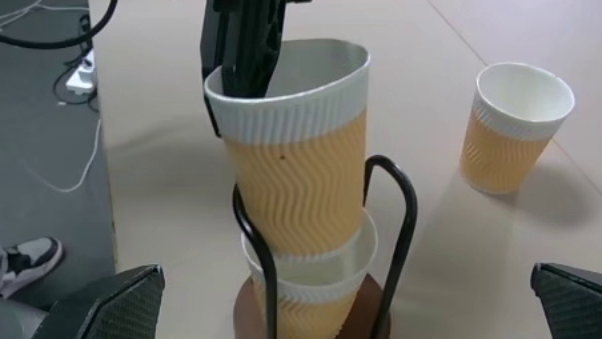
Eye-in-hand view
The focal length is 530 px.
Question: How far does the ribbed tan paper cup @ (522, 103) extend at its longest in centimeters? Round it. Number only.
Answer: 10

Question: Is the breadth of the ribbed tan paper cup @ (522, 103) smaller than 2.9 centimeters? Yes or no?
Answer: No

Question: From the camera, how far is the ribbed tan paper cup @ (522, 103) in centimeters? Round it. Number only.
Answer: 41

